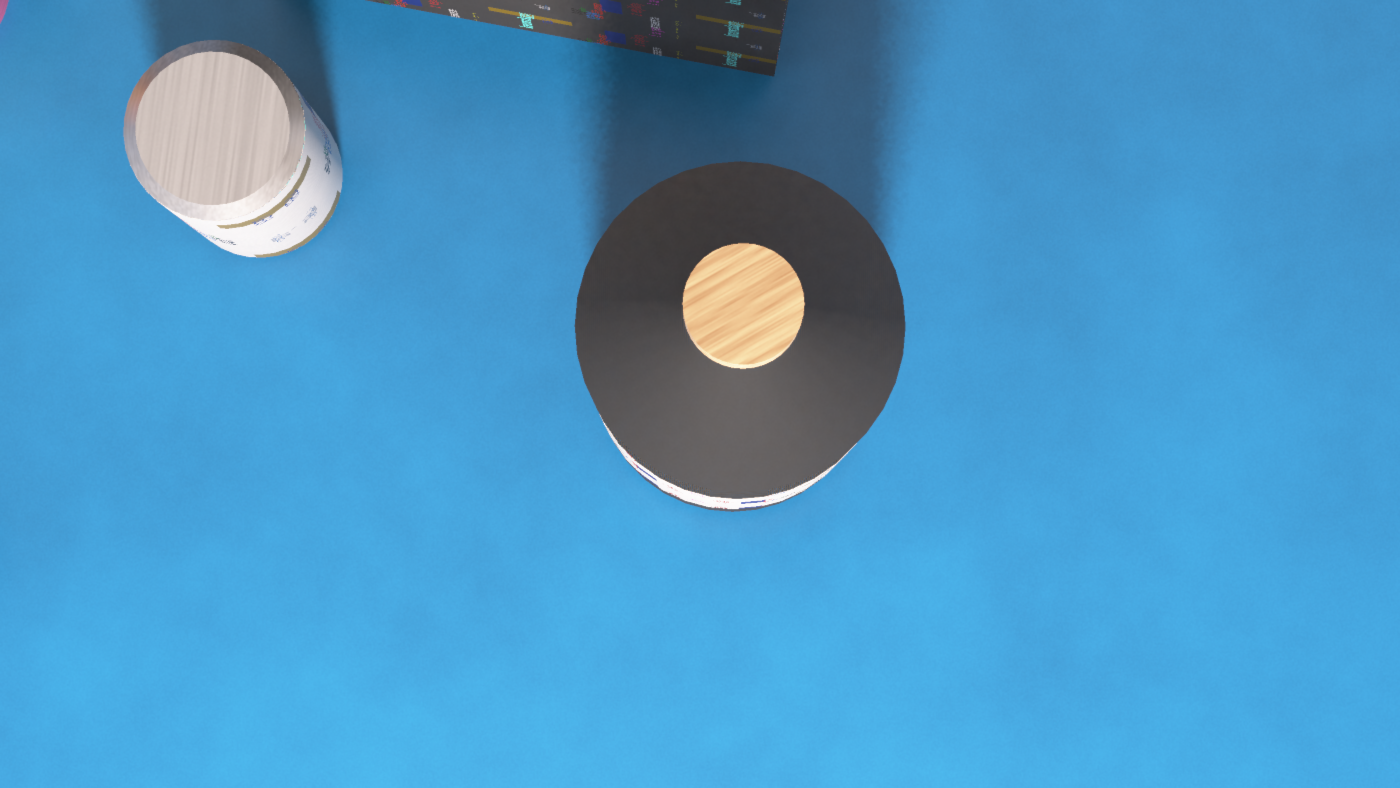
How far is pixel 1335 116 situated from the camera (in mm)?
1310

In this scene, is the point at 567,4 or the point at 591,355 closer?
the point at 591,355

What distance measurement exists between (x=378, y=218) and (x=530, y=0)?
0.107 m

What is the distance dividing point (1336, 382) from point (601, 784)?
10.65 inches

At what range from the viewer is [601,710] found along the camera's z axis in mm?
1300

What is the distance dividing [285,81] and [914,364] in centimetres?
24.3

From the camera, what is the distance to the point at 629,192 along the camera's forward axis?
1.309 m

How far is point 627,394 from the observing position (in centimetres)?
105.6

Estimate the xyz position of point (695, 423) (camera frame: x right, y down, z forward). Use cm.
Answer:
(-0.1, 0.8, 104.5)

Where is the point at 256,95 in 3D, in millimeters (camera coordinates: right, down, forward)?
(-129, -87, 1176)

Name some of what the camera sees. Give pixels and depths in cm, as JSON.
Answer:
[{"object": "bottle", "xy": [739, 333], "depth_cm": 99.5}]

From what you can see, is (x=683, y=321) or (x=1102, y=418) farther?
(x=1102, y=418)

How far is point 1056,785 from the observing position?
129.9 cm

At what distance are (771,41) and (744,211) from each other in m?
0.197

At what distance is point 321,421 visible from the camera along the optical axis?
1.305 meters

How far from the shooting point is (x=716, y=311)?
0.995 m

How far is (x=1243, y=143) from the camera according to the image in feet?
4.297
